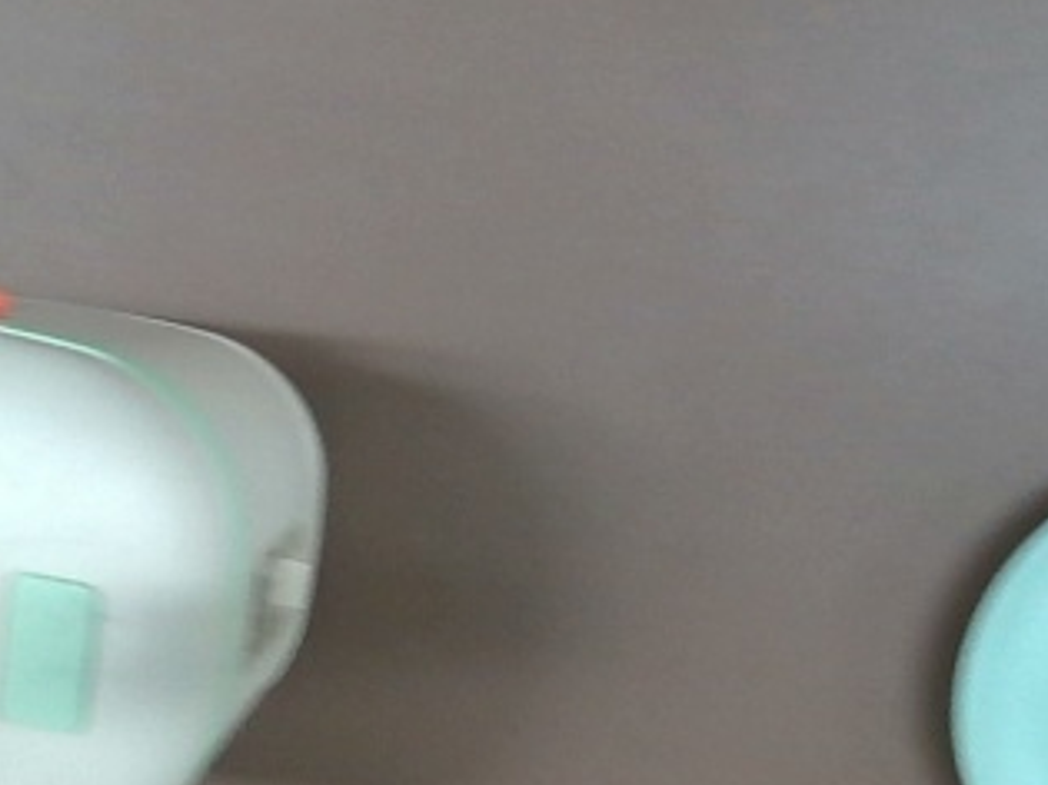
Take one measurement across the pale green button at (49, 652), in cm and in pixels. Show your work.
Real span ≈ 2.7 cm
Opposite edges: (0, 648), (96, 657)
Span in pixels = √((96 − 0)² + (657 − 648)²) = 96 px
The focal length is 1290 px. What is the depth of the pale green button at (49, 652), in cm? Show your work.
Depth = focal length × real span / span in pixels = 1290 × 2.7 / 96 = 36.3 cm
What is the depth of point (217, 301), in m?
0.521
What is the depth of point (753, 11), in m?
0.488
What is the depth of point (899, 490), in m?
0.510
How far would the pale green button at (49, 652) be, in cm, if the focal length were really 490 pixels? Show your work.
Depth = focal length × real span / span in pixels = 490 × 2.7 / 96 = 13.8 cm
